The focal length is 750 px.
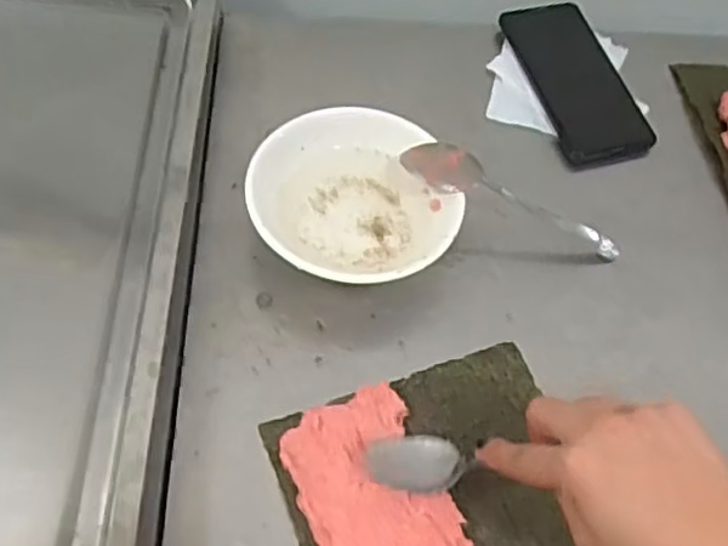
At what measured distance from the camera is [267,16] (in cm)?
68.3

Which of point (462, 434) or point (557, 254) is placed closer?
point (462, 434)

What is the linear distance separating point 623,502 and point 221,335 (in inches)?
10.85

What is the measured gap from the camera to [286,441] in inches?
17.98

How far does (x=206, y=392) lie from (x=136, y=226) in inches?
5.41

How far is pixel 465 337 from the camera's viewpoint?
0.508m

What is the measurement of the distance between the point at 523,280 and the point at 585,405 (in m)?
0.179

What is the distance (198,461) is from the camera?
0.447 meters

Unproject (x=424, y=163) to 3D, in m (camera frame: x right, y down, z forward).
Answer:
(0.042, -0.076, 0.520)

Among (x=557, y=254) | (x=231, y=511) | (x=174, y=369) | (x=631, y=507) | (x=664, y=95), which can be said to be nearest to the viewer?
(x=631, y=507)

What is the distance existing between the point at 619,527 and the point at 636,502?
1.3 centimetres

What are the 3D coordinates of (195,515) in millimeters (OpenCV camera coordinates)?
(-96, 139, 431)

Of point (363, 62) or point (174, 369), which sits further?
point (363, 62)

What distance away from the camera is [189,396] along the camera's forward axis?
470 millimetres

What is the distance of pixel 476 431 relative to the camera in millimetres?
469

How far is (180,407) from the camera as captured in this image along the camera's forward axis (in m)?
0.465

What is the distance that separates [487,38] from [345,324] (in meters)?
0.315

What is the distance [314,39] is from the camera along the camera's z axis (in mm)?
663

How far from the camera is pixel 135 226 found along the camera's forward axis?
531 mm

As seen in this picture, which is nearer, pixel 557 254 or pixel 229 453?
pixel 229 453

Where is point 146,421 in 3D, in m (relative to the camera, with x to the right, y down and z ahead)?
(-0.119, 0.081, 0.412)

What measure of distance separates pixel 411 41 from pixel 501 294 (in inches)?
10.38

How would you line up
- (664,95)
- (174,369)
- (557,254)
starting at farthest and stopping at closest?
(664,95) → (557,254) → (174,369)
